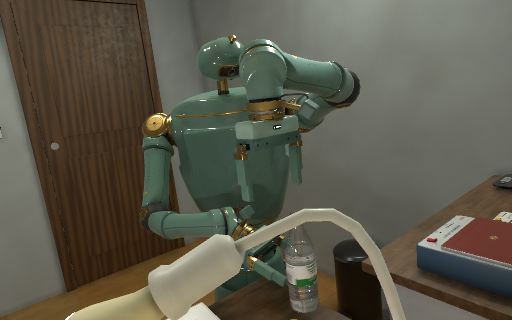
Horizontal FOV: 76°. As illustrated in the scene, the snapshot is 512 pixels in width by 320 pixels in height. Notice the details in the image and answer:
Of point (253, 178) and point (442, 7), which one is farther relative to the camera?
point (442, 7)

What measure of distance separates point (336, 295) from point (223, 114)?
4.778ft

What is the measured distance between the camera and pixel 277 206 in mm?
1137

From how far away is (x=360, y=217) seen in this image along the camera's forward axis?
6.227ft

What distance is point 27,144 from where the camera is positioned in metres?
2.19

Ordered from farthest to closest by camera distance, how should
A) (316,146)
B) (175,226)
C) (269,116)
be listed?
1. (316,146)
2. (175,226)
3. (269,116)

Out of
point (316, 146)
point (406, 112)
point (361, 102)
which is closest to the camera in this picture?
point (406, 112)

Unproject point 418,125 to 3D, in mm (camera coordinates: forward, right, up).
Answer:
(1531, 755, 160)

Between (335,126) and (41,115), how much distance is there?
1.93 metres

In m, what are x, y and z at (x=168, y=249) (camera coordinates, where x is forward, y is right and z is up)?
(2.845, -0.755, -0.773)

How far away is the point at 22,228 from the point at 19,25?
4.338ft

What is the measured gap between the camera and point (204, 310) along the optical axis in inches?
27.02

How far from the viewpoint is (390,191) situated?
1713mm

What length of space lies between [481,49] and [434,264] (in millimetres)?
1008

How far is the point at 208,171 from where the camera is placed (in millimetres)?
1099

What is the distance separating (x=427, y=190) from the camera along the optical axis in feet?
5.12

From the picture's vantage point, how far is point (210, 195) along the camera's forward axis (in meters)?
1.12

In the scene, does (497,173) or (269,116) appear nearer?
(269,116)

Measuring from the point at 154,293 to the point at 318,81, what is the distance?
1.586 ft

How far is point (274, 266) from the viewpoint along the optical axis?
48.06 inches

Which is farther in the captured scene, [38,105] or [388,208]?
[38,105]

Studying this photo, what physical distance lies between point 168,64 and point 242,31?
2.432 ft

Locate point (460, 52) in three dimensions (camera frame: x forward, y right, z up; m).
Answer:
(1.338, 0.830, 0.436)
